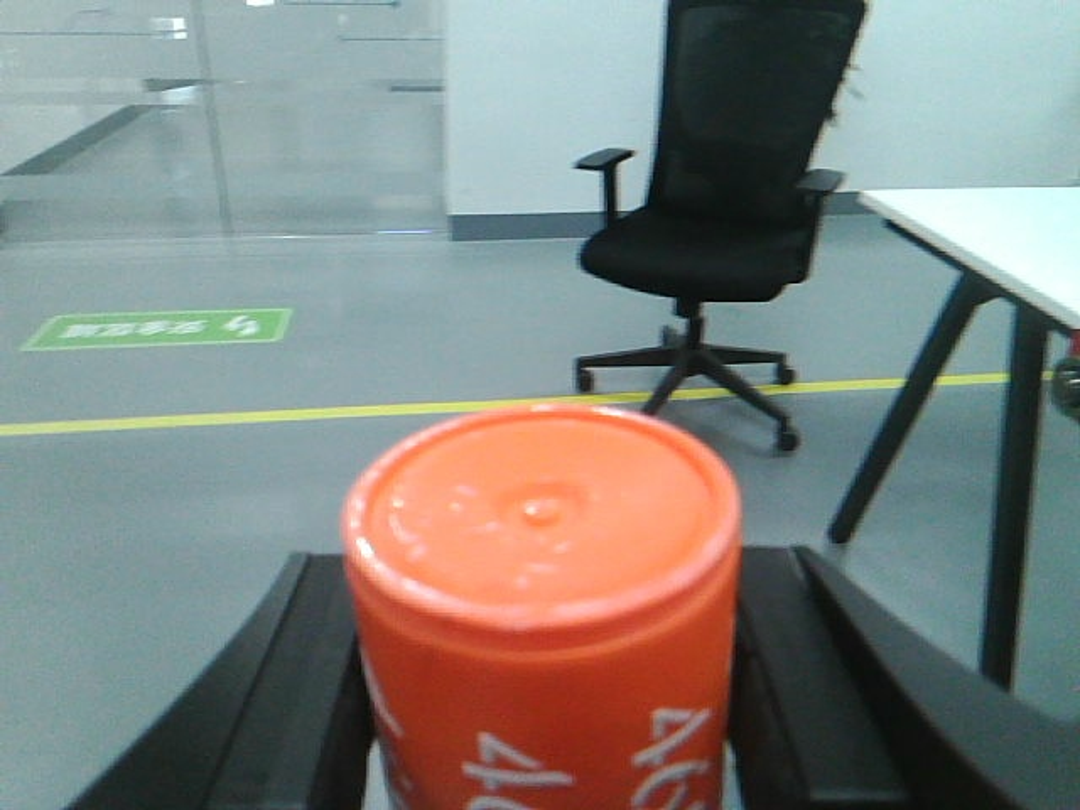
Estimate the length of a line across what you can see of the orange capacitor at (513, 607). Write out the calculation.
Physical size ≈ 4.1 cm
Edge pixels: (355, 607), (736, 607)
Size in the image = 736 − 355 = 381 px
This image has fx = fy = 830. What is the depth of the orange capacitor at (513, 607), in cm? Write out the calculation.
Distance = focal length × physical size ÷ size in the image = 830 × 4.1 ÷ 381 = 8.9 cm
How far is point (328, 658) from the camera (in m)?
0.10
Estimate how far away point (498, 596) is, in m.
0.08
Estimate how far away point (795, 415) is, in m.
2.24
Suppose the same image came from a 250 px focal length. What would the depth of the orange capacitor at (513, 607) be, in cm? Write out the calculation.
Distance = focal length × physical size ÷ size in the image = 250 × 4.1 ÷ 381 = 2.7 cm
